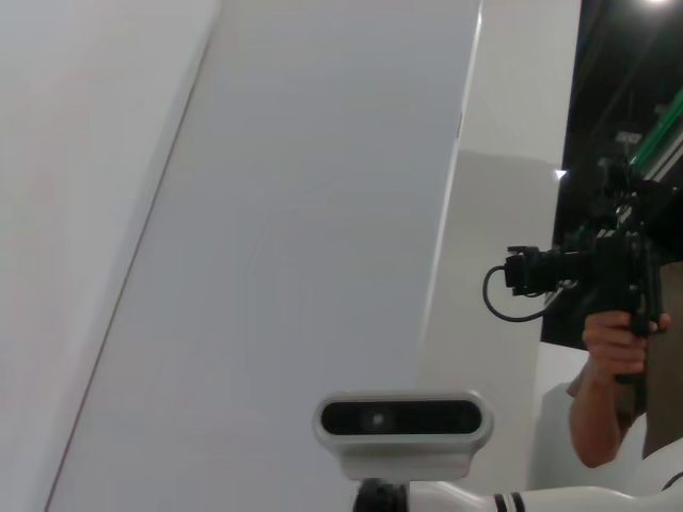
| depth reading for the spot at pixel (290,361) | 31.6 inches |
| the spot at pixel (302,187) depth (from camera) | 34.4 inches |
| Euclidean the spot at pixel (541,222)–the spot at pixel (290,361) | 48.6 inches |
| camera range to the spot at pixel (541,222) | 72.2 inches |
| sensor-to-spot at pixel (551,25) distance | 79.2 inches |
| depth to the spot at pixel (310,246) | 33.3 inches |
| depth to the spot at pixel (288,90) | 36.3 inches |
